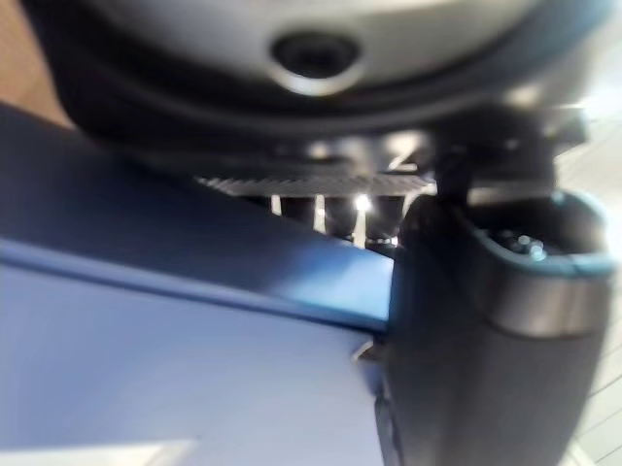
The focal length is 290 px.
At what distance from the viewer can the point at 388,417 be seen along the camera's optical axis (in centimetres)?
7.2

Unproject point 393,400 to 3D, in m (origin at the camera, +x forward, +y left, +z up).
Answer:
(0.067, -0.015, -0.034)

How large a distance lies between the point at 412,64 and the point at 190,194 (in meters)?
0.051

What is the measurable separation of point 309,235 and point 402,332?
37 millimetres

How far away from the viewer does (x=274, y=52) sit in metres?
0.041

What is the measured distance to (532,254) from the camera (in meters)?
0.045

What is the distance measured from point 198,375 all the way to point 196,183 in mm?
44

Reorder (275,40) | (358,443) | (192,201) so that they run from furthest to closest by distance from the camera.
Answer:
1. (358,443)
2. (192,201)
3. (275,40)

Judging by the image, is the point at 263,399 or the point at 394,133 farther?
the point at 263,399

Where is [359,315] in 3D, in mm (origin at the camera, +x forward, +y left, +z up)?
(70, -8, -15)

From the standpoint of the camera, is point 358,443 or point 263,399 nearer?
point 263,399

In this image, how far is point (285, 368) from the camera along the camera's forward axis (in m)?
0.069

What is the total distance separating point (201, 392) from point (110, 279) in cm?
3.5

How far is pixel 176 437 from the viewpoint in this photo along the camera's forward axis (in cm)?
7.2

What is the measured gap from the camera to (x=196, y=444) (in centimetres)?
7.6

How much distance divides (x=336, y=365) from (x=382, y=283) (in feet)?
0.087

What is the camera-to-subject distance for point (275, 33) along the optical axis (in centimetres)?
3.9

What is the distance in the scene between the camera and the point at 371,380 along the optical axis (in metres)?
0.082

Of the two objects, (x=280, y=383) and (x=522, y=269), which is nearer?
(x=522, y=269)

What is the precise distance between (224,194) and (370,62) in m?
0.047

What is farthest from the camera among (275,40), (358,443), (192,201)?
(358,443)

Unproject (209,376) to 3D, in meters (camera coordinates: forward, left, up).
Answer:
(0.063, 0.025, -0.027)

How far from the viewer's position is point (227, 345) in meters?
0.059
